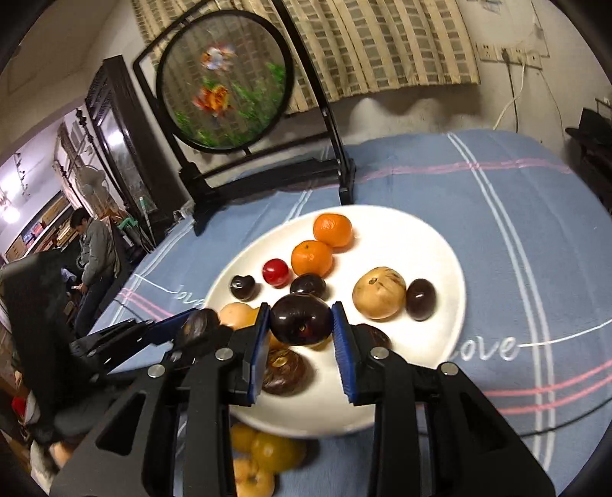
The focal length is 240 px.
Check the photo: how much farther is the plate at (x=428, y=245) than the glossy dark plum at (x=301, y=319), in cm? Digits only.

9.7

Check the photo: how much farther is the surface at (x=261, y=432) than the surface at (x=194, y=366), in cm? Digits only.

5.6

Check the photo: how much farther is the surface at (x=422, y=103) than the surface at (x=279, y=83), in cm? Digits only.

41.8

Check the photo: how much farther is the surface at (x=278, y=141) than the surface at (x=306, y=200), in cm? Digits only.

66.5

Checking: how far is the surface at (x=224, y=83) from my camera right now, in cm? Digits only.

33.1

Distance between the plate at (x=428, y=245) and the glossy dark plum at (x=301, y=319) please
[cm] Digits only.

16.1

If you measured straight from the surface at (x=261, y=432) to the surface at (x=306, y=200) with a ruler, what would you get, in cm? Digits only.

37.4

